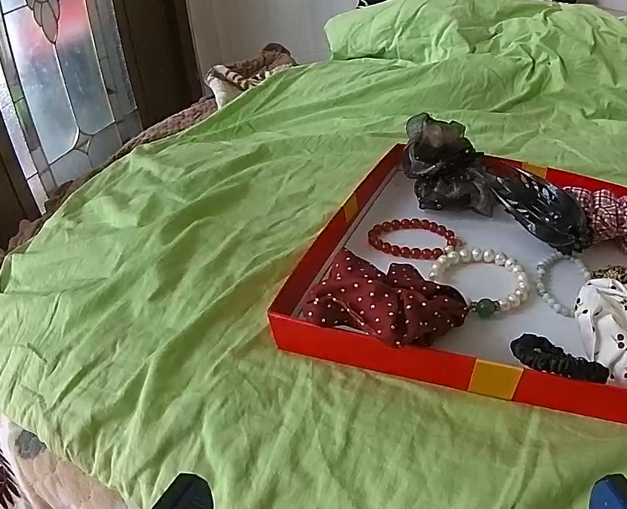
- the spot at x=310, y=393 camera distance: 0.24 m
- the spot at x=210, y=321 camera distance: 0.29 m
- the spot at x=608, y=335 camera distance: 0.21 m
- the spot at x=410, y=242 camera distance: 0.35 m
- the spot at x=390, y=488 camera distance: 0.19 m
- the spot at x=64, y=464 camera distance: 0.27 m
